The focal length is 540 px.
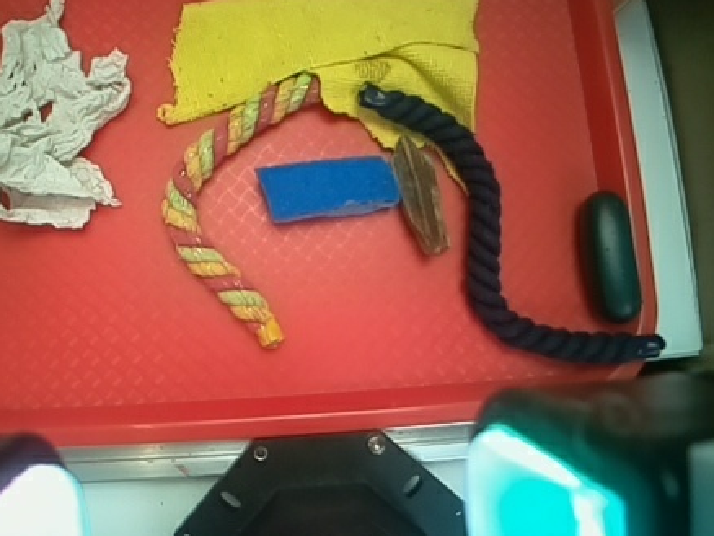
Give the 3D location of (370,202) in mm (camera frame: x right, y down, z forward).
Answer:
(7, -34, 285)

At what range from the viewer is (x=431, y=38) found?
29.7cm

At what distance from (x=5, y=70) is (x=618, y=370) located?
37.5 centimetres

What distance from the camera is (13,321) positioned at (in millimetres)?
265

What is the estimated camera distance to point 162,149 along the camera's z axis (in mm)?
286

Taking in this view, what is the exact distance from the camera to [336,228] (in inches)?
11.67

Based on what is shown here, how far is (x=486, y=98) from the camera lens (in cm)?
31.6

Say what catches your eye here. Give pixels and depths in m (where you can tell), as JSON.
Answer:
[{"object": "small blue sponge", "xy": [326, 189], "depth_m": 0.280}, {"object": "yellow cloth", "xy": [323, 44], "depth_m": 0.291}, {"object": "red tray", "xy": [110, 372], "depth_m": 0.271}, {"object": "blue rope", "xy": [478, 215]}, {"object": "pink-yellow-green striped rope", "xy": [181, 207]}]

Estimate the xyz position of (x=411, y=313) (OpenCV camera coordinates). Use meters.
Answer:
(0.030, 0.025, 0.299)

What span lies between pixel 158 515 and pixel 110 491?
30mm

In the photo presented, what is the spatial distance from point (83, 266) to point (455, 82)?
223 millimetres

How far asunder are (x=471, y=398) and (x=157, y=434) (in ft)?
0.532

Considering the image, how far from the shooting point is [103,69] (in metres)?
0.277

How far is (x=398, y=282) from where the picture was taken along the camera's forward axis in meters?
0.299

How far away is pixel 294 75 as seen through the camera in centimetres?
29.1
